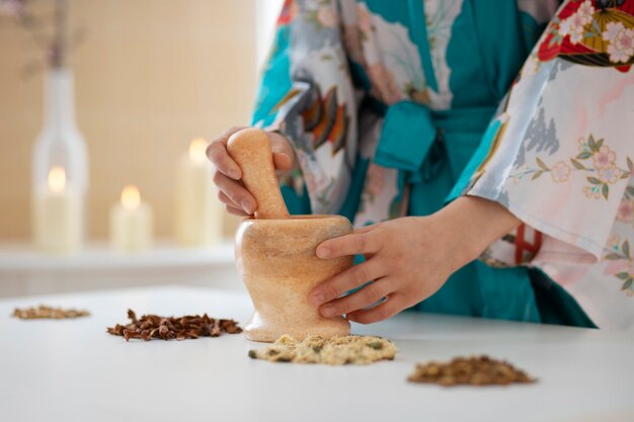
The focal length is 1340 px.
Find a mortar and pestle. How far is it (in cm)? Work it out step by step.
Pixel: (282, 250)
Opposite edges: (251, 129), (302, 339)
Size in the image = sqrt((302 - 251)^2 + (339 - 129)^2) = 216 px
Real size: about 20.9 cm
Distance from the camera = focal length * real size / size in the image = 1340 * 20.9 / 216 = 129.7 cm
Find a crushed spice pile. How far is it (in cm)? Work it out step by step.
Pixel: (327, 350)
Opposite edges: (249, 351), (396, 349)
Size in the image = sqrt((396 - 249)^2 + (351 - 349)^2) = 147 px
Real size: about 13.0 cm
Distance from the camera = focal length * real size / size in the image = 1340 * 13.0 / 147 = 118.5 cm
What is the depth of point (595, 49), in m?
1.44
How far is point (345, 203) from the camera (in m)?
1.74
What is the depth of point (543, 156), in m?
1.41
